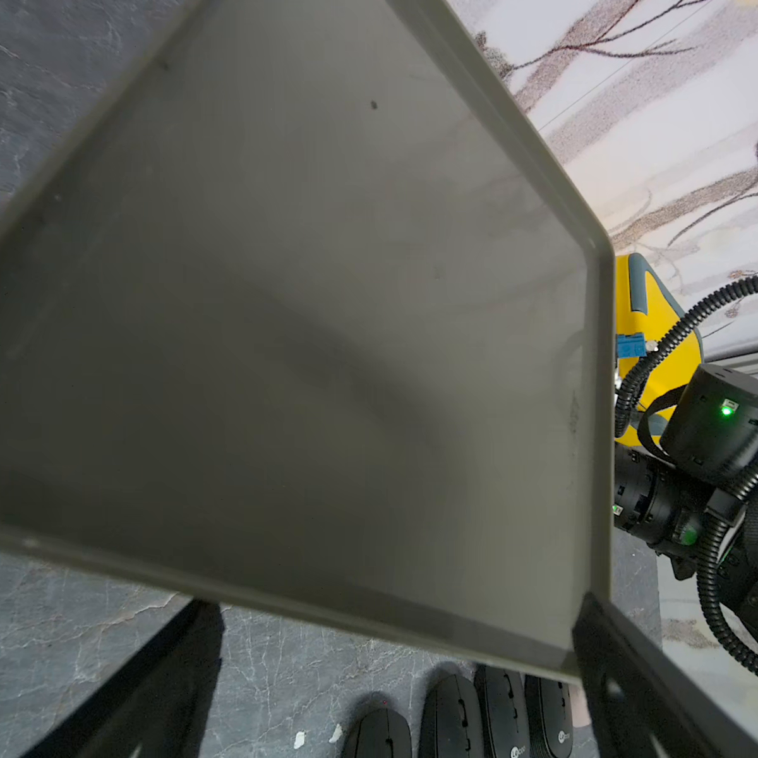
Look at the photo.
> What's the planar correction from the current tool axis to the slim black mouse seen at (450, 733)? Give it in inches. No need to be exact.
You'd move 2in to the right and 12in down.
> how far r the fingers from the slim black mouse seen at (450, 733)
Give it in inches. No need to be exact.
13in in a straight line.
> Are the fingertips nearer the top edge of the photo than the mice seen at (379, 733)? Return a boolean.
True.
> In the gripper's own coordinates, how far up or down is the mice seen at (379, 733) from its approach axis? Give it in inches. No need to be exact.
You'd move 10in down.
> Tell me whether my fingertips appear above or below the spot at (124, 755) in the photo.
The fingertips appear above the spot at (124, 755) in the photo.
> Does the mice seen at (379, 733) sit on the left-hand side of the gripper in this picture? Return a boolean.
True
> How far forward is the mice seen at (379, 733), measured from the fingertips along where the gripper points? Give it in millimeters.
Estimated 100mm.
